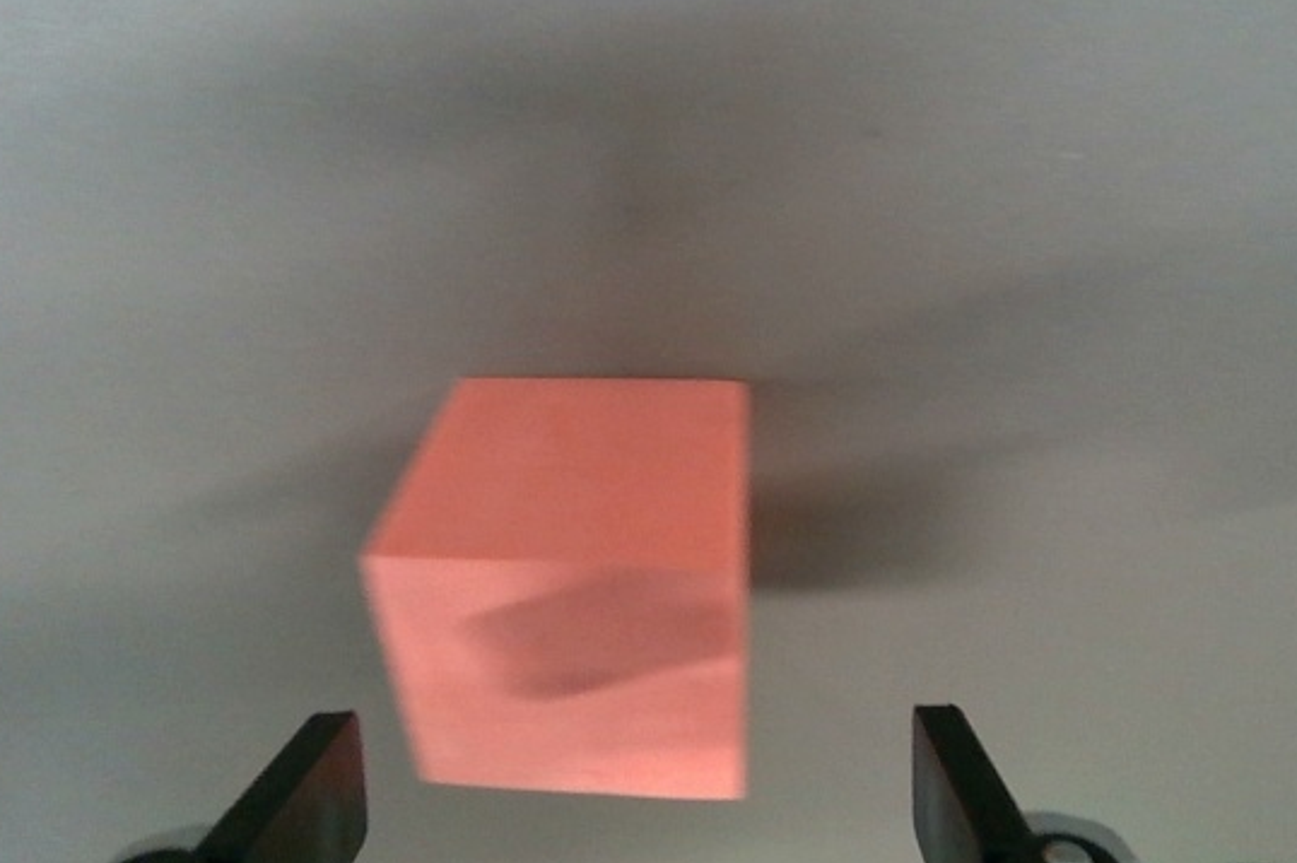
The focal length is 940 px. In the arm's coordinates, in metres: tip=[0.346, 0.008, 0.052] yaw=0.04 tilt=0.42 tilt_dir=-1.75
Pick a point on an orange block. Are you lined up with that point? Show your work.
Orange block: pixel (572, 582)
Spot straight below the gripper: (645, 696)
Error right in the image ≈ -0.011 m
Error up in the image ≈ 0.026 m
Image right, in the arm's axes = (cos(yaw), sin(yaw)) = (cos(0.04), sin(0.04)) = (0.999, 0.040)
Image up, in the arm's axes = (-sin(yaw), cos(yaw)) = (-0.040, 0.999)
Move = error right × image right + error up × image up = -0.011 × (0.999, 0.040) + 0.026 × (-0.040, 0.999) = (-0.012, 0.026) m
Target = tip + move = (0.346, 0.008) + (-0.012, 0.026) = (0.334, 0.034) m
Length of the move = √((-0.012)² + 0.026²) = 0.029 m
Lined up (within 0.02 m)? 0.029 ≥ 0.02, so no
